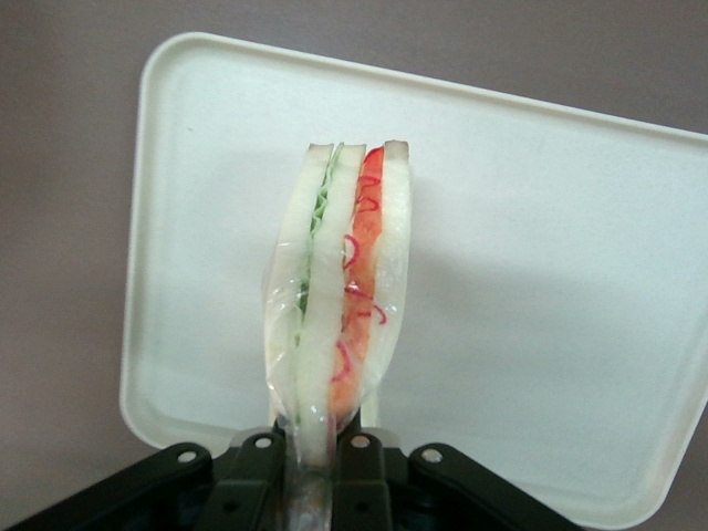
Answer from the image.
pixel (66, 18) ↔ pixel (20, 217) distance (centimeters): 12.4
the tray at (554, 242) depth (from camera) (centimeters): 26.5
